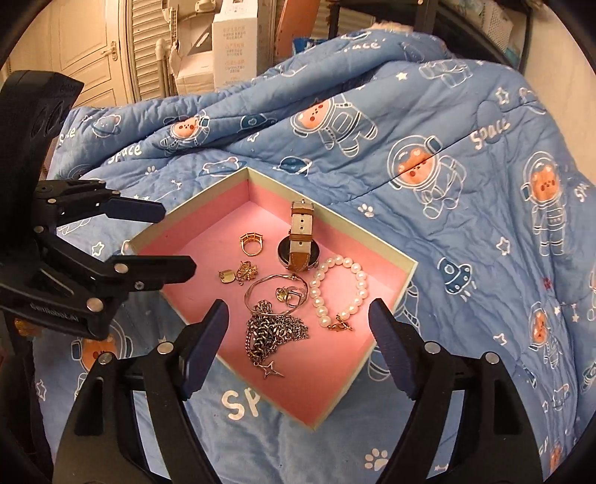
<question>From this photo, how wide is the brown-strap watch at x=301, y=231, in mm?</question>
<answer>18 millimetres</answer>
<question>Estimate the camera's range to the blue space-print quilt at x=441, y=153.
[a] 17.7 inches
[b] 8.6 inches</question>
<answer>b</answer>
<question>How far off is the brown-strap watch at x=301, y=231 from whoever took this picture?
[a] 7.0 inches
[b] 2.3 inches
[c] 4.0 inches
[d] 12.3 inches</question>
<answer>a</answer>
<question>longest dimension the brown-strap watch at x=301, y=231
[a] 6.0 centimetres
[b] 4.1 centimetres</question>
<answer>a</answer>
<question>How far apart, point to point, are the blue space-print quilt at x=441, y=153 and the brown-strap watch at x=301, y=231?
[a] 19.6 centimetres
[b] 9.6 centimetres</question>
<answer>a</answer>
